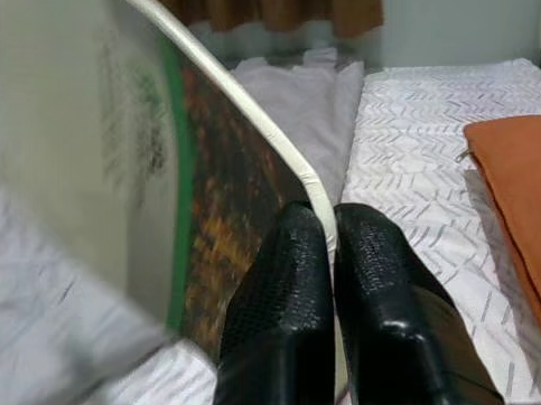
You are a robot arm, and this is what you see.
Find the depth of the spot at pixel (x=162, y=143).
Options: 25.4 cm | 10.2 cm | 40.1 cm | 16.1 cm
16.1 cm
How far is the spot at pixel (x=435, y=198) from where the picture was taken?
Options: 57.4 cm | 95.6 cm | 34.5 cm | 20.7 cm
57.4 cm
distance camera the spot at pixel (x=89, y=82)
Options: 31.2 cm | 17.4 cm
17.4 cm
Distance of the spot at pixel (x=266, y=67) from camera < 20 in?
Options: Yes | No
No
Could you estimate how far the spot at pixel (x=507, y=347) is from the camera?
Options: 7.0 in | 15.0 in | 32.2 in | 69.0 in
15.0 in
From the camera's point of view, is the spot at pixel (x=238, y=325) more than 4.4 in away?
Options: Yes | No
No
